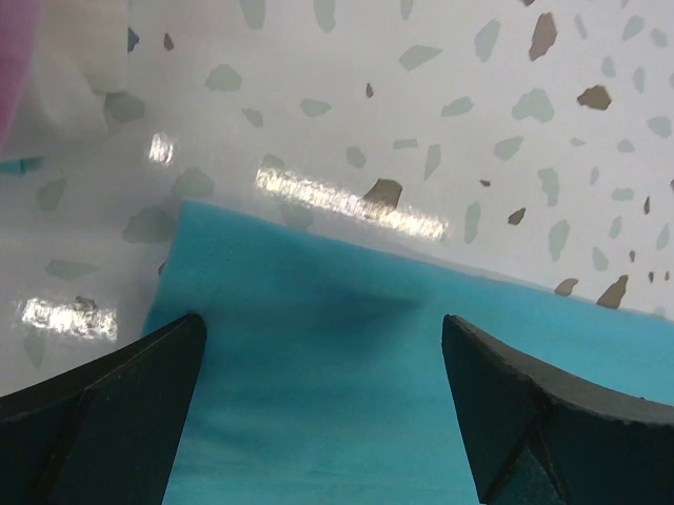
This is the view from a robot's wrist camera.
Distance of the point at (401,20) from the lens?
15.7 centimeters or so.
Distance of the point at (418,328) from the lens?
17.4 centimeters or so.
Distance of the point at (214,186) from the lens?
14.7 centimeters or so.
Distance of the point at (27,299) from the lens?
13.5 centimeters or so.
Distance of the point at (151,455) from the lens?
10.6 centimeters or so.
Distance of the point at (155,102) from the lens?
13.7 centimeters or so.
